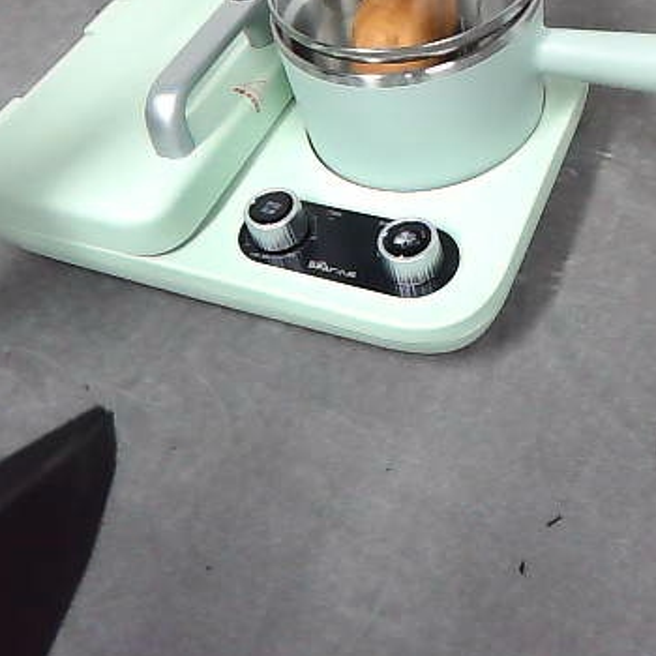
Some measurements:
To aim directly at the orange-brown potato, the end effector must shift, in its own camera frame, up.
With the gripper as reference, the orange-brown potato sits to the right.
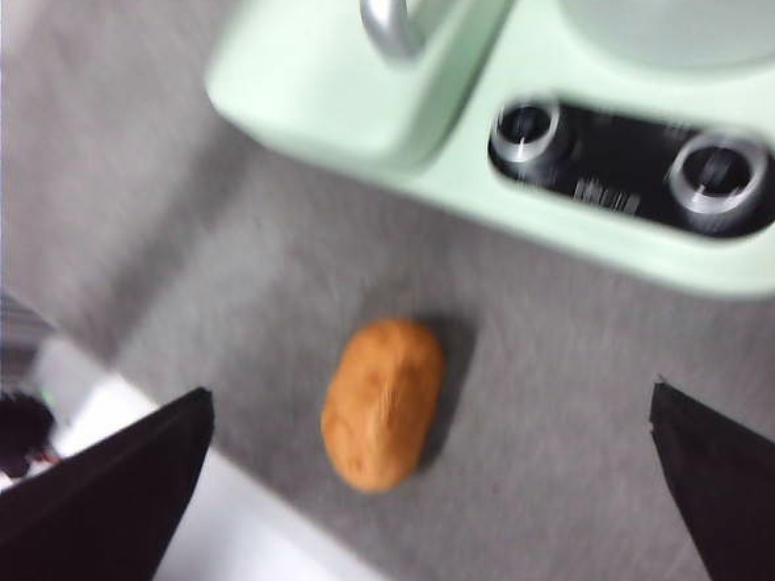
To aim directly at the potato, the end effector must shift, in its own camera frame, down.
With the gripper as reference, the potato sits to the left.
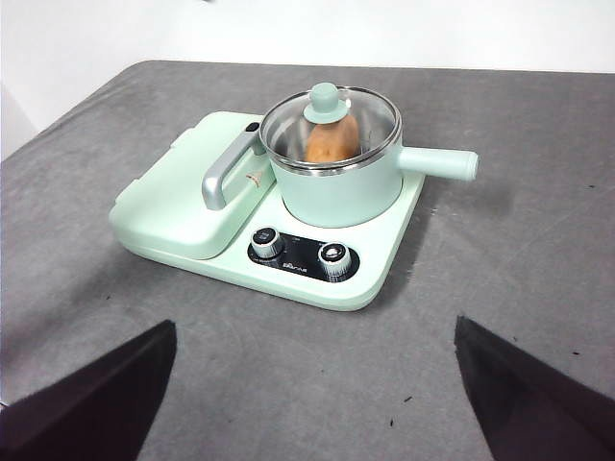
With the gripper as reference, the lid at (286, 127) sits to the left.
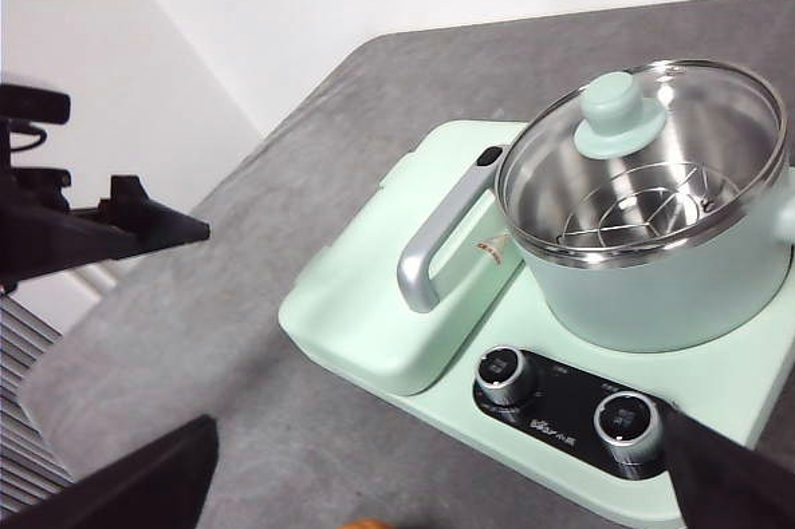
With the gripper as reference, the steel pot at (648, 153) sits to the right.
